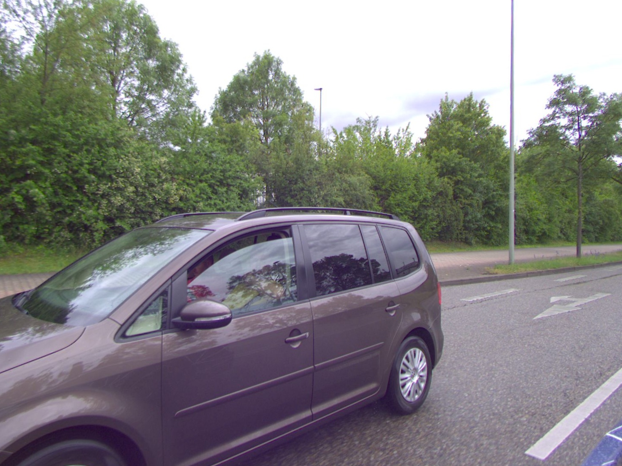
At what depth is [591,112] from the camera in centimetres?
1952

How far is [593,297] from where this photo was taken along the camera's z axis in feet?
32.5

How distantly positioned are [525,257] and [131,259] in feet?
64.7

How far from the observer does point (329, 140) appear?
22.4 m

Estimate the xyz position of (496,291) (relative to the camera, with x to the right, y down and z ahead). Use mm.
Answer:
(4399, 1348, 10599)

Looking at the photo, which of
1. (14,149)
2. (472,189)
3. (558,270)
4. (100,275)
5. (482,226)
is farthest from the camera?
(482,226)

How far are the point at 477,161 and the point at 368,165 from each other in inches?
341

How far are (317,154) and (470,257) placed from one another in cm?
864

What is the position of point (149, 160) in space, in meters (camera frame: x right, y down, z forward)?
(-5.55, -2.40, 14.16)

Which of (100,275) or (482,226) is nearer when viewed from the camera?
(100,275)

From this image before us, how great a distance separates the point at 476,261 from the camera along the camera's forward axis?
17.1 meters

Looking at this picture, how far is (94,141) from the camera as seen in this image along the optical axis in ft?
41.0

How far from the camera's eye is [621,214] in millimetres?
48750

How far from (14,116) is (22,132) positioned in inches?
26.0

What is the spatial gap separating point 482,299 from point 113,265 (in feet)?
25.9

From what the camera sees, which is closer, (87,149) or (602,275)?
(87,149)

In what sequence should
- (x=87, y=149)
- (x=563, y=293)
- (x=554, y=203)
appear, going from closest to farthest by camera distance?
(x=563, y=293) < (x=87, y=149) < (x=554, y=203)

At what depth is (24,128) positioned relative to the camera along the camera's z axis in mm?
11903

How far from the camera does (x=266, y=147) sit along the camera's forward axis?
21594 mm

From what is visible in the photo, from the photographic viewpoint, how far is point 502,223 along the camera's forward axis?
29.2 m

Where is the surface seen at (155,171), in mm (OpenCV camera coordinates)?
(-5299, -1999, 14047)

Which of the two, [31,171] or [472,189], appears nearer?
[31,171]

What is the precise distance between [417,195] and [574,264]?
346 inches
